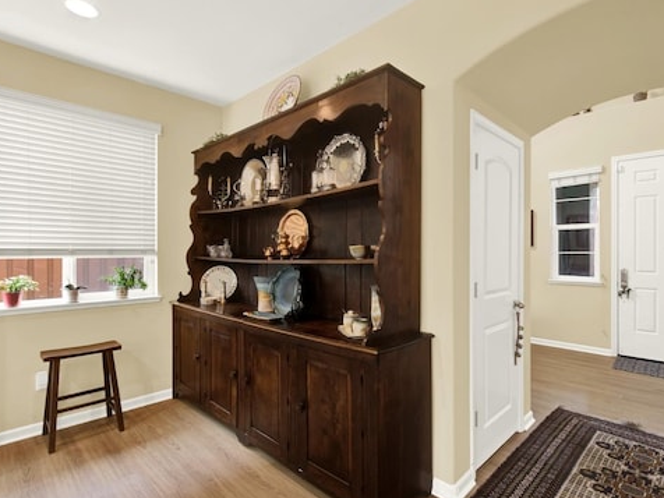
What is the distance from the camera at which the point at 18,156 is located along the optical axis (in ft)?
9.34

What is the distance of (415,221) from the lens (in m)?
1.99

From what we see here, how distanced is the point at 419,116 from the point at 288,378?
1.64 m

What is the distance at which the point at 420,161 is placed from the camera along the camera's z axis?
2.03 m

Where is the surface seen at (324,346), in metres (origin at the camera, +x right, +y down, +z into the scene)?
(-0.03, 0.50, 1.93)

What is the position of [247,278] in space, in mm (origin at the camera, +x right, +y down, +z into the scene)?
(-721, 258, 3339)

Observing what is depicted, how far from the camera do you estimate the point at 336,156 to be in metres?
2.42

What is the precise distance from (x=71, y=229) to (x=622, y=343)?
582cm

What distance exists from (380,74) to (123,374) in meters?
3.08

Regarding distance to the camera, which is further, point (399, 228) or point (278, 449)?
point (278, 449)

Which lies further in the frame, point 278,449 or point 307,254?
point 307,254

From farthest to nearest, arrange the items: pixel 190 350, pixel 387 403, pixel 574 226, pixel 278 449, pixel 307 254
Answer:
1. pixel 574 226
2. pixel 190 350
3. pixel 307 254
4. pixel 278 449
5. pixel 387 403

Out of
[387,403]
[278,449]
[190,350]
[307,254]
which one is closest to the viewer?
[387,403]

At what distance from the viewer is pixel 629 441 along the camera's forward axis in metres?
2.41

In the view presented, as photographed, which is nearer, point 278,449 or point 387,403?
point 387,403

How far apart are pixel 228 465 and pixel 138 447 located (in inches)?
28.3

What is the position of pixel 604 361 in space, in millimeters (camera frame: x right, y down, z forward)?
(3216, 1330, 4177)

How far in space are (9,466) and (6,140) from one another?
2.15 meters

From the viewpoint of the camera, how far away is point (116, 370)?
317 centimetres

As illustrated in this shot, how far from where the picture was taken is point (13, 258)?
287 cm

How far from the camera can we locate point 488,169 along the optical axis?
7.42 ft

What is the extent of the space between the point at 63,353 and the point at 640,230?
18.9 ft

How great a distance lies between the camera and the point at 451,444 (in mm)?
1930
